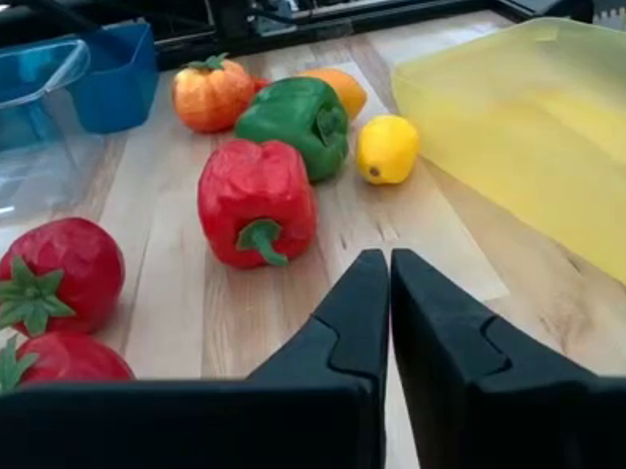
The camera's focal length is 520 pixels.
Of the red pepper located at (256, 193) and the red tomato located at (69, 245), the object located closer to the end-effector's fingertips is the red pepper.
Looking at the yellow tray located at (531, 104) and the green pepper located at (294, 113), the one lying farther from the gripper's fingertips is the yellow tray.
